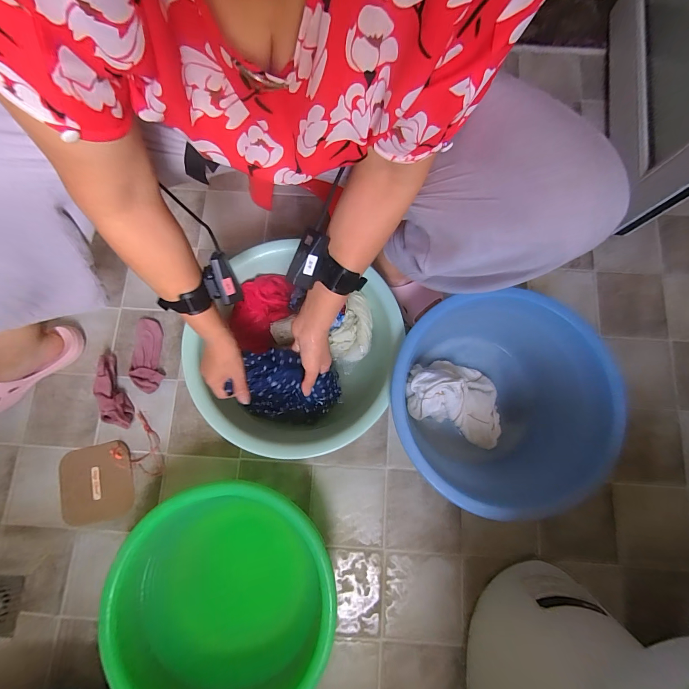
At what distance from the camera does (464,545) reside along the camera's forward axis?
630 mm

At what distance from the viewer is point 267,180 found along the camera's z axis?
0.692m

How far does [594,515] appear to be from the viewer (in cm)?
68.0

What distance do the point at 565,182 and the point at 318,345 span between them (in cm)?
33.0

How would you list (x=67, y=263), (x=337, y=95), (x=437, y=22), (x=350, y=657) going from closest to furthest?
(x=437, y=22) < (x=337, y=95) < (x=67, y=263) < (x=350, y=657)

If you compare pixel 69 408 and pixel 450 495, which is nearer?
pixel 450 495

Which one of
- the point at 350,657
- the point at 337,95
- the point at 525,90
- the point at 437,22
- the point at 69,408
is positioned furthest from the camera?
the point at 69,408

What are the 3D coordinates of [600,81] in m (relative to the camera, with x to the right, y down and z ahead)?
(0.637, -0.656, 0.802)

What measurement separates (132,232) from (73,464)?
58.3 cm

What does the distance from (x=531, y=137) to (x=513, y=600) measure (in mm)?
698

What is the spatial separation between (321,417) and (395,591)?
0.360 m

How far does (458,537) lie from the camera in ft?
2.070

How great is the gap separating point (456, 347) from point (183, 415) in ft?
1.950

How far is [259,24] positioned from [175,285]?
273 mm

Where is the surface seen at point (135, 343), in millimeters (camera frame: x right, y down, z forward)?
(-455, -1, 703)

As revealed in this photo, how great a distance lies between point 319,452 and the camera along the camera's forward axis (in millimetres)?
544

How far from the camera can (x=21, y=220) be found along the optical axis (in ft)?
1.350

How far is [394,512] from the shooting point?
2.095ft

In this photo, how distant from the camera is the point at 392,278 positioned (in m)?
0.636

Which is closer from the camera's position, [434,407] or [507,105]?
[507,105]

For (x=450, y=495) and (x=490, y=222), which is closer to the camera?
(x=490, y=222)

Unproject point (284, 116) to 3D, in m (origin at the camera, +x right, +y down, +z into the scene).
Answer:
(-0.052, -0.198, 0.279)

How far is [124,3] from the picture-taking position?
0.566ft
